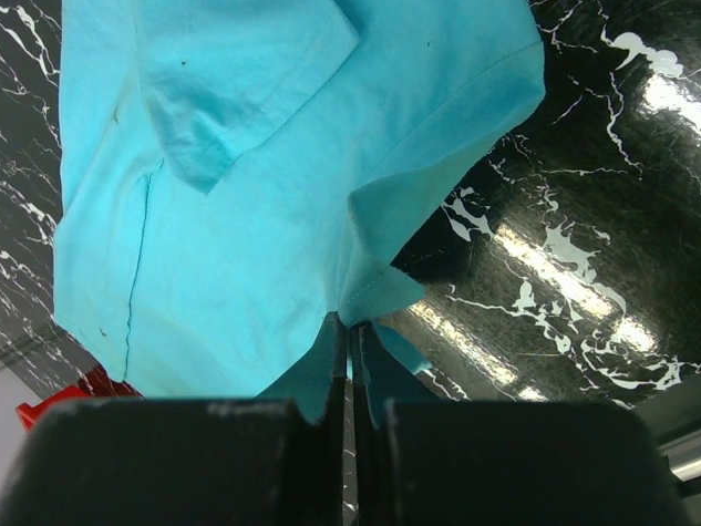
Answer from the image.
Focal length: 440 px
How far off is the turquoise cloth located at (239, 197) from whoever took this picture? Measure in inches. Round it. Close to 13 in.
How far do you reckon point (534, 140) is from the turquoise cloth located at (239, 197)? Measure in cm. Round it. They're about 20 cm apart.
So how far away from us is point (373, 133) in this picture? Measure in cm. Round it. Roughly 24 cm from the viewpoint.
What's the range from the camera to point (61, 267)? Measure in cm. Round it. Point (61, 267) sits about 50 cm away.
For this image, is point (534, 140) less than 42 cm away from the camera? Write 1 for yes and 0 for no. 1
